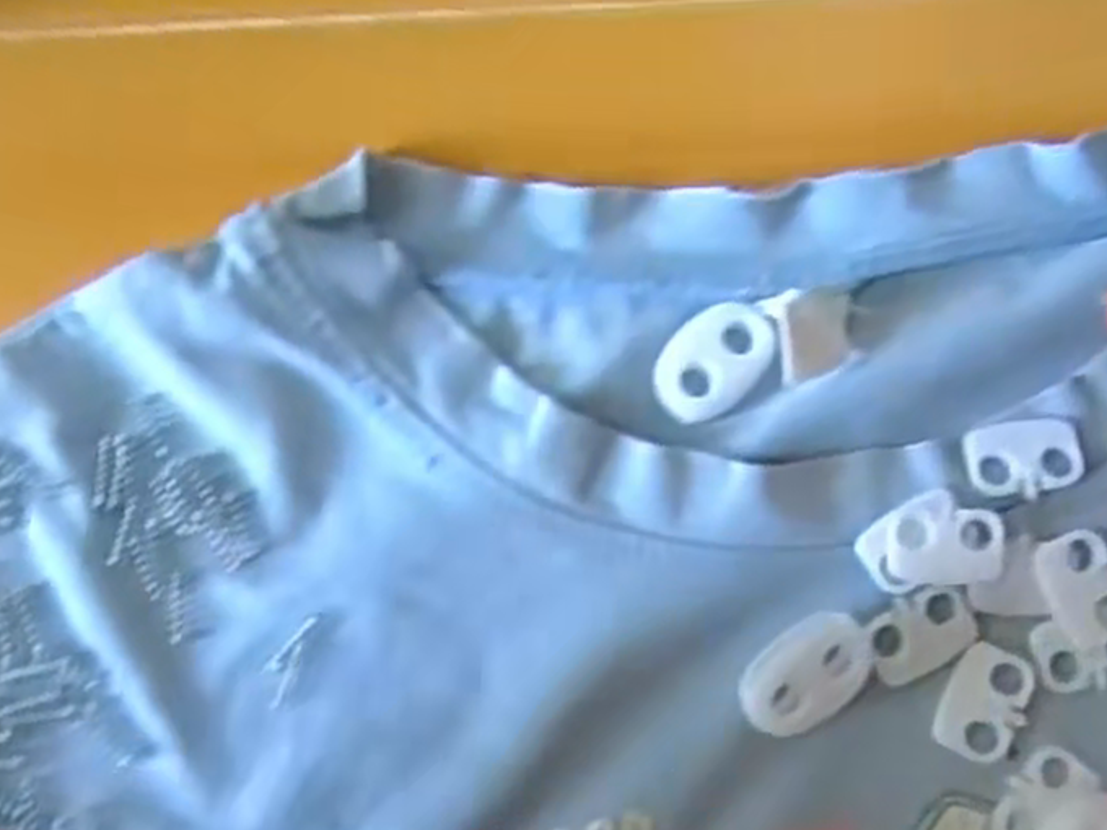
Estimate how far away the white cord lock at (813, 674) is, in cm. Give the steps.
Edges: (750, 723), (864, 628)
True size ≈ 2.4 cm
Size in pixels = √((864 - 750)² + (723 - 628)²) = 148 px
Focal length ≈ 1240 px
Distance = focal length · true size / size in pixels = 1240 · 2.4 / 148 = 20.1 cm
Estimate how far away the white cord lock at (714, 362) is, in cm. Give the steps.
Edges: (665, 410), (763, 312)
True size ≈ 2.3 cm
Size in pixels = √((763 - 665)² + (410 - 312)²) = 139 px
Distance = focal length · true size / size in pixels = 1240 · 2.3 / 139 = 20.5 cm
